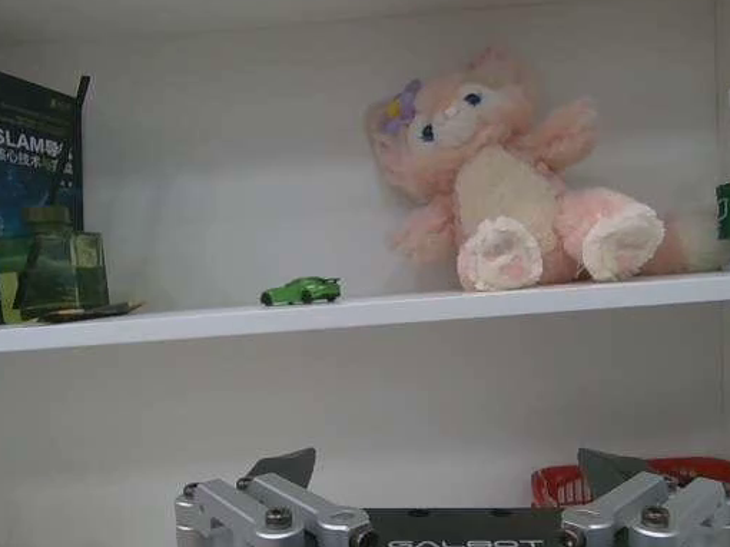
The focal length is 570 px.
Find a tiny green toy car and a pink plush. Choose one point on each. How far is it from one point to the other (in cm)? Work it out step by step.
Tiny green toy car: at (307, 289), depth ≈ 50.9 cm
Pink plush: at (455, 142), depth ≈ 56.9 cm
Offset across the image ≈ 20.7 cm
Depth offset = 56.9 − 50.9 = 6.0 cm
Total distance = √(offset across the image² + depth offset²) = √(20.7² + 6.0²) = 21.6 cm
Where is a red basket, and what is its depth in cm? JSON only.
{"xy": [561, 486], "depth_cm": 69.2}
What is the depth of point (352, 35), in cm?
65.8
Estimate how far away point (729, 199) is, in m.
0.545
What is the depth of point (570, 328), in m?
0.690
